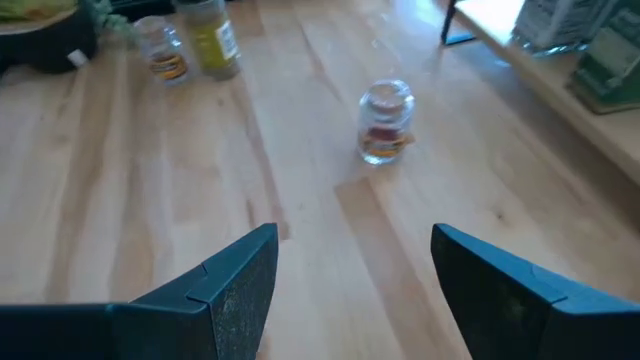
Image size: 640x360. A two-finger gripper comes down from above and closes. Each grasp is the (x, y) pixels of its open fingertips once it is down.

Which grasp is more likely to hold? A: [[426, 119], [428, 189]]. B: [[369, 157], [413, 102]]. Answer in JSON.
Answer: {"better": "B", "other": "misses"}

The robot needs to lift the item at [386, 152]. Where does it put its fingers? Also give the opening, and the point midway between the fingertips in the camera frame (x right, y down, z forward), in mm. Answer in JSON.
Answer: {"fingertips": [[346, 120], [422, 128]], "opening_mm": 62, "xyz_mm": [47, -47, 266]}

